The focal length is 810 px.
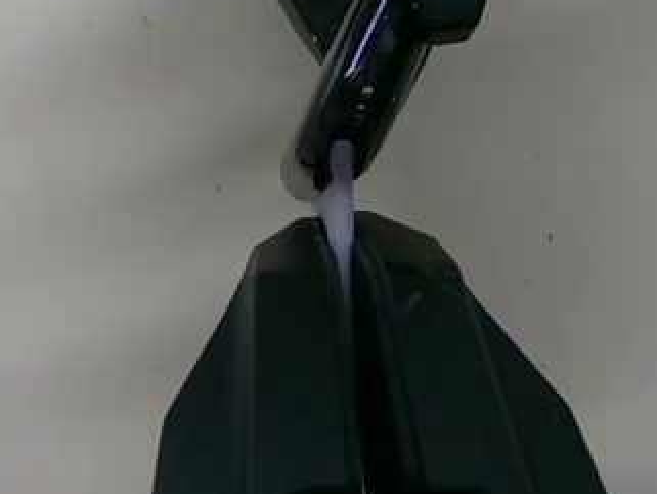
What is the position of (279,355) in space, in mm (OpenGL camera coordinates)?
(-4, -9, -69)

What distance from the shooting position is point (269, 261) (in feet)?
0.276

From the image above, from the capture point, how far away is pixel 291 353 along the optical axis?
0.228 ft

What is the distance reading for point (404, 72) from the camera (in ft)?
0.296

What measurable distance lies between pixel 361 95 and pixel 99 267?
0.116m

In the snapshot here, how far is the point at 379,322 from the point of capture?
7.4 centimetres

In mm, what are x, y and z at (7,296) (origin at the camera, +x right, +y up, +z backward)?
(-79, -12, -194)

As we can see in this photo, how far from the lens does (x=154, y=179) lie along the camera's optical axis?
7.46 inches

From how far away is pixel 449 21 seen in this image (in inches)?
2.94

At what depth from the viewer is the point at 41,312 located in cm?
19.0

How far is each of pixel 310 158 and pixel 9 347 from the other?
125 mm

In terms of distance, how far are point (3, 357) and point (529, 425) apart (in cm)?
15.5

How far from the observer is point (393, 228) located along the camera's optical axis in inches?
3.63

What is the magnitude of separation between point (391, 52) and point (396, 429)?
42mm

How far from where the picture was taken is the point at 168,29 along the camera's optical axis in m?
0.200

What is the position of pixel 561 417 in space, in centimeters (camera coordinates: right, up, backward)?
(1.9, -1.4, -7.0)
